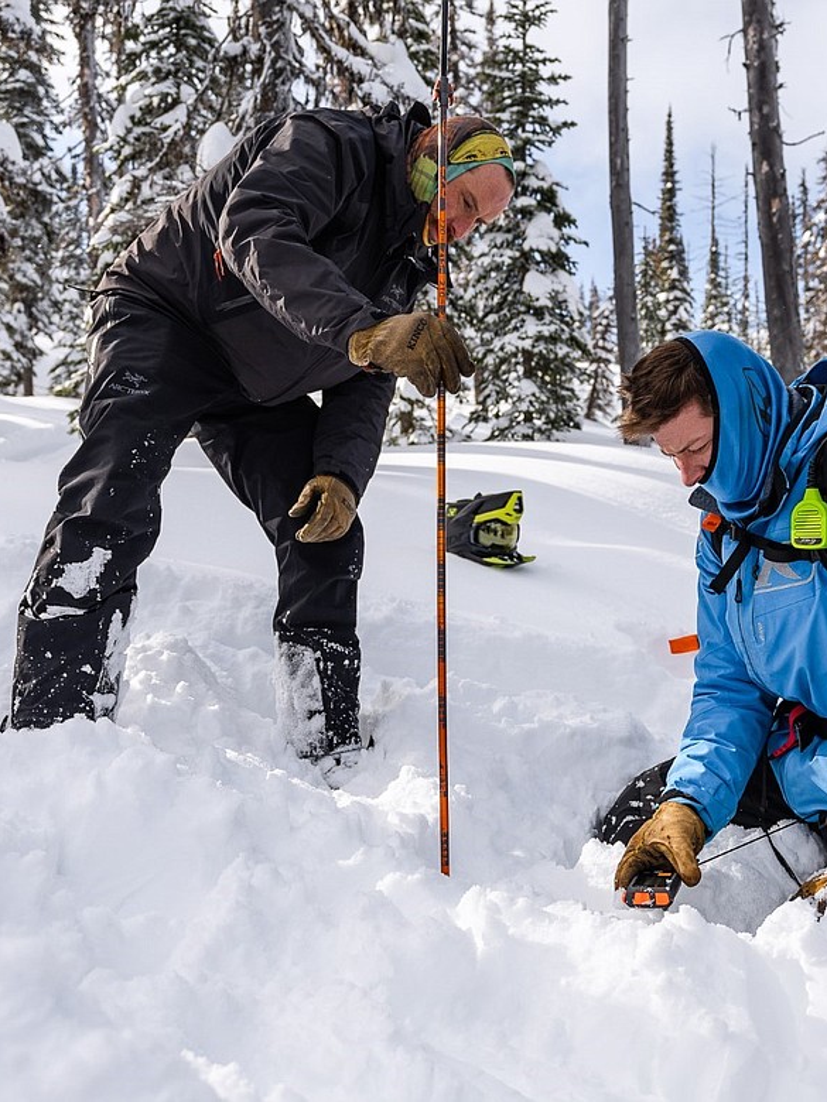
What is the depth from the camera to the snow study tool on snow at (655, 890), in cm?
245.5
